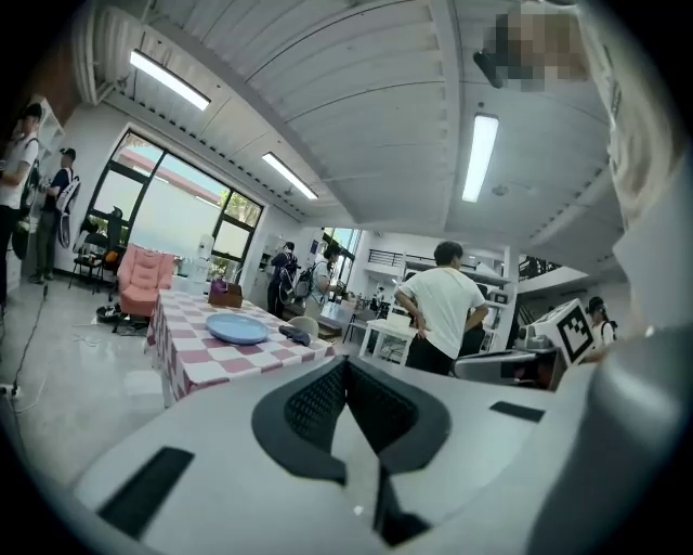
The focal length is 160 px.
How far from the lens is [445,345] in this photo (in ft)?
3.67

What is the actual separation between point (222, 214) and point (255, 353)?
4001 mm

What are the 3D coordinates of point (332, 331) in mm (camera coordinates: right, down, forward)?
(-267, 1188, 3412)

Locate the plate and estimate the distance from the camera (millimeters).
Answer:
[237, 328], 583 millimeters

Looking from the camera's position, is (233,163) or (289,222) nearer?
(233,163)

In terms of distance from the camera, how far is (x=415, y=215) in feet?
10.47

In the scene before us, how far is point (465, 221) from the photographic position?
2.79 m

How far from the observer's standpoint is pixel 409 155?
5.778 ft

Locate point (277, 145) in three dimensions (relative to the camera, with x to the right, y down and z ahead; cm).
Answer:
(-106.5, -205.8, 206.9)

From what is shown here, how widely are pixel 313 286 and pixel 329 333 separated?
1683 millimetres

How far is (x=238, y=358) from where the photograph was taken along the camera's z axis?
0.40 metres

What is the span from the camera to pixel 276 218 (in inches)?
164.10

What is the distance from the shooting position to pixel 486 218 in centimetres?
239.0

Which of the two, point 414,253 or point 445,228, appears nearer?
point 445,228

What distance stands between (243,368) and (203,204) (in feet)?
13.12

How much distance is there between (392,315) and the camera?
8.076ft

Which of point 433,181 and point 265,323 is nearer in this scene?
point 265,323

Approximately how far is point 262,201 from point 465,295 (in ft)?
14.85
